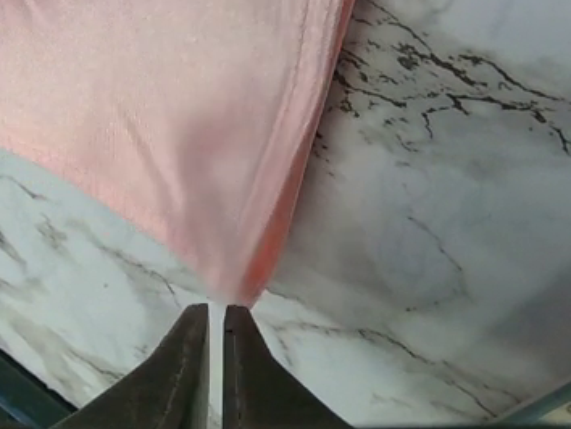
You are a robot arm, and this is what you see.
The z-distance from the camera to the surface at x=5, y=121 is 19 cm.
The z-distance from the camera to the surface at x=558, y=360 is 14 cm.
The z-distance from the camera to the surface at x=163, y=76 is 14 cm.
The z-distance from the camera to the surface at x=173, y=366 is 10 cm.
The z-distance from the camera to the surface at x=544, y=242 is 12 cm.
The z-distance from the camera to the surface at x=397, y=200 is 13 cm.
